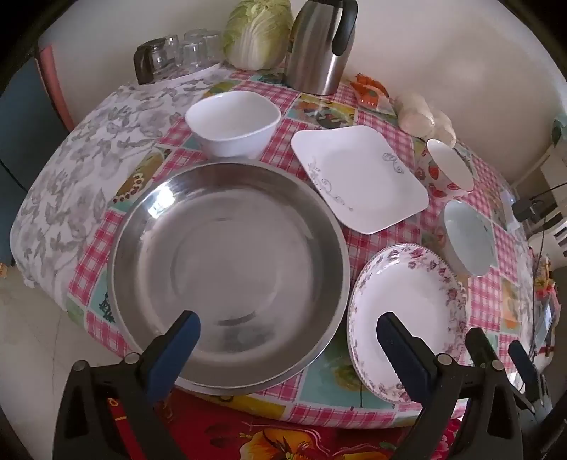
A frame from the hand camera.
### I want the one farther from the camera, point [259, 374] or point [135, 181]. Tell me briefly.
Probably point [135, 181].

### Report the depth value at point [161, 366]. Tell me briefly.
Roughly 0.063 meters from the viewpoint.

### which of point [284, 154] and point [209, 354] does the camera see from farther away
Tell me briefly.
Farther: point [284, 154]

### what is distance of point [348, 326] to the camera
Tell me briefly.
About 0.179 meters from the camera.

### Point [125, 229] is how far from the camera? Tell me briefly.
Point [125, 229] sits about 0.178 meters away.

